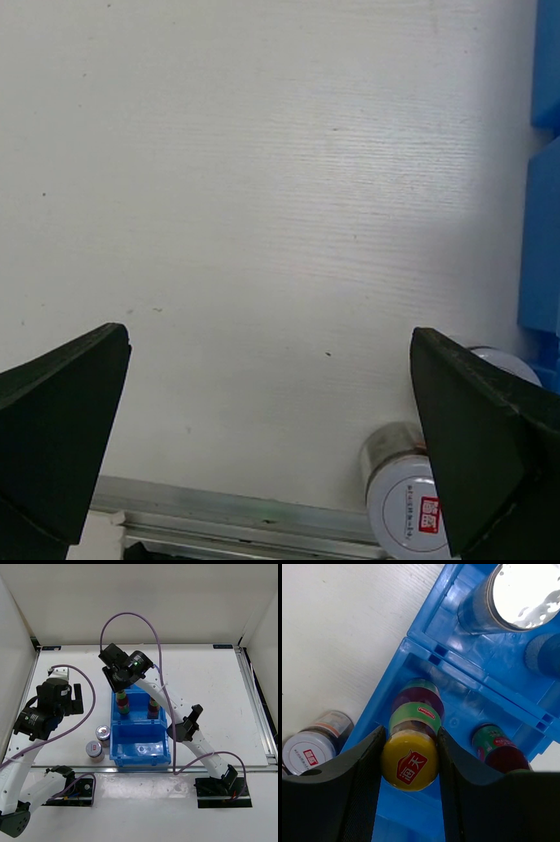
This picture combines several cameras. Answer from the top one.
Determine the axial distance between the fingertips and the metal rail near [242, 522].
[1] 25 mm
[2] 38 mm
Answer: 1
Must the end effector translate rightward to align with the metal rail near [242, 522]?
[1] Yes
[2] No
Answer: 2
